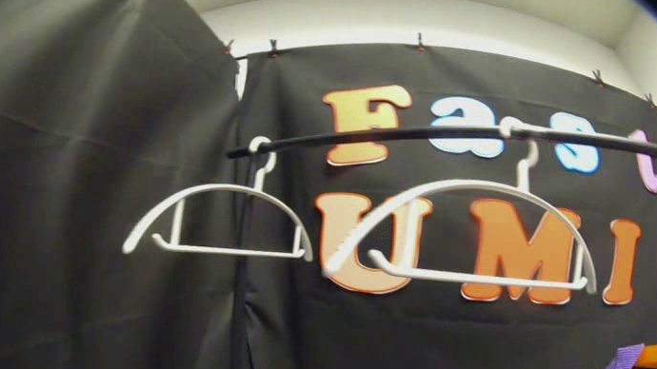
- point (201, 302) distance from viewpoint (centimeters): 69.9
- extra camera distance point (314, 263) compared to the dark rail at pixel (419, 134) (centimeters): 52.9
- point (148, 347) camera distance (centimeters): 45.9
